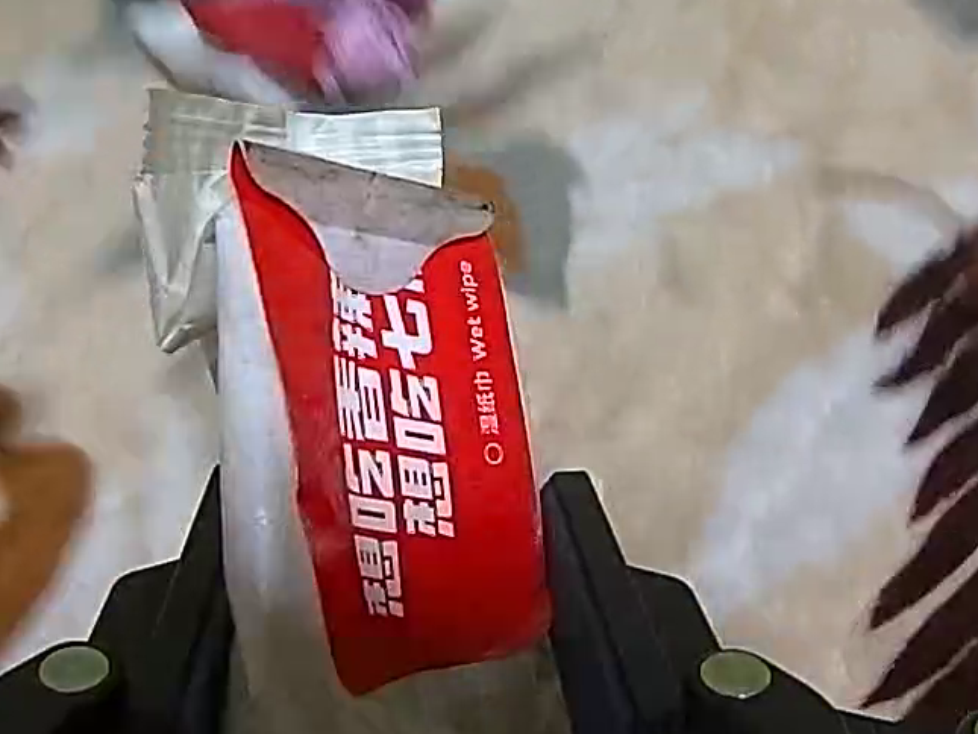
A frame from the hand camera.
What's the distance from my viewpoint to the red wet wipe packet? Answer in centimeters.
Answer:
About 9.9 cm.
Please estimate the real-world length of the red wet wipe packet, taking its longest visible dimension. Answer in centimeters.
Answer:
About 5.9 cm.
